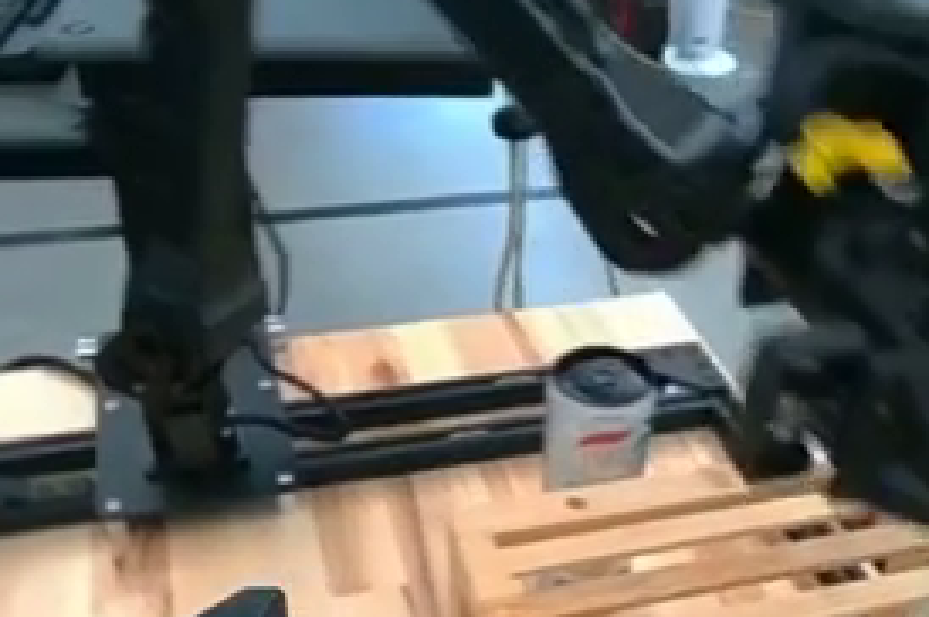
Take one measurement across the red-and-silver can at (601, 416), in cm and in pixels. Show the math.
Actual span: about 5.3 cm
Opposite edges: (547, 416), (649, 416)
Apparent span = 649 - 547 = 102 px
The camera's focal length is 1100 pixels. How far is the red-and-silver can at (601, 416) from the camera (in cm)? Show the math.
Distance from the camera = focal length * actual span / apparent span = 1100 * 5.3 / 102 = 57.2 cm
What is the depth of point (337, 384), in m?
0.82
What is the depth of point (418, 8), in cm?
108.1
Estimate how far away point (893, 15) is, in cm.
36.7
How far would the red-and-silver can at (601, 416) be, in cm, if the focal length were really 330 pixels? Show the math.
Distance from the camera = focal length * actual span / apparent span = 330 * 5.3 / 102 = 17.1 cm
